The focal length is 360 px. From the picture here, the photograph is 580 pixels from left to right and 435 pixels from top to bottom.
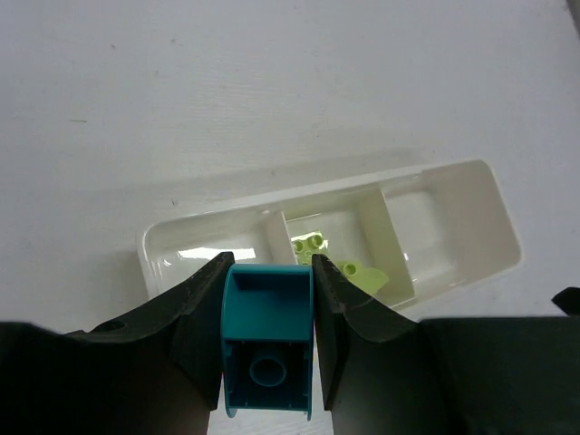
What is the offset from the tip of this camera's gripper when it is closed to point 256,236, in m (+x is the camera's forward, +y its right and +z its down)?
(0.108, -0.019, -0.006)

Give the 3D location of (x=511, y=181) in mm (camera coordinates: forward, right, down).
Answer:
(402, 251, -47)

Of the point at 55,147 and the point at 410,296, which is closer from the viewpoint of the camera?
the point at 55,147

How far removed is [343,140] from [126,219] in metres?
0.190

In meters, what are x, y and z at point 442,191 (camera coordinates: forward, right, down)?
(0.336, 0.144, -0.029)

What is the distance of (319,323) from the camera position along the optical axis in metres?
0.118

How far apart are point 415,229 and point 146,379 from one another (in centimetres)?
30.1

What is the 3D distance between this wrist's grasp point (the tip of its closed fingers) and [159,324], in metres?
0.077

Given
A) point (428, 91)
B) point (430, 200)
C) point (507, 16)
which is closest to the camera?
point (430, 200)

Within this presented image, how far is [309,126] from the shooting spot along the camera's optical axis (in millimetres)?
306

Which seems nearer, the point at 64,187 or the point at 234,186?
the point at 64,187

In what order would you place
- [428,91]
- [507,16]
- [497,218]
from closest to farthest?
[497,218], [428,91], [507,16]

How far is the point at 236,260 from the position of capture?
9.81 inches

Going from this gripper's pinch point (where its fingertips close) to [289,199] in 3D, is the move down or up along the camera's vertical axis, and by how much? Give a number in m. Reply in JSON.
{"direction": "up", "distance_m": 0.030}

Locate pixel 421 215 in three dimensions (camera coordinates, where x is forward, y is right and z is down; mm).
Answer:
(330, 121, -7)

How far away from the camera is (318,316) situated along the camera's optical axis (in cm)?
12.0

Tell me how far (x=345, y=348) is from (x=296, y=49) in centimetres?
31.0

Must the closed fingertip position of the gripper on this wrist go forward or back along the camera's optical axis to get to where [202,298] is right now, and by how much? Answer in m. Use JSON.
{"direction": "back", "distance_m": 0.056}

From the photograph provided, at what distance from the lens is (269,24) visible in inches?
12.42

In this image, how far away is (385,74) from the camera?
35.9 cm

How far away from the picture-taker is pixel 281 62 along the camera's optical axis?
0.311 meters

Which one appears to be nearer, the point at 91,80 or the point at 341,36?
the point at 91,80

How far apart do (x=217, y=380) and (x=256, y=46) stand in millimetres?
280

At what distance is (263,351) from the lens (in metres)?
0.119

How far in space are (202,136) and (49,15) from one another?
0.423 feet

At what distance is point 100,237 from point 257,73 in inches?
7.10

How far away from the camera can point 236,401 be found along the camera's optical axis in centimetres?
12.5
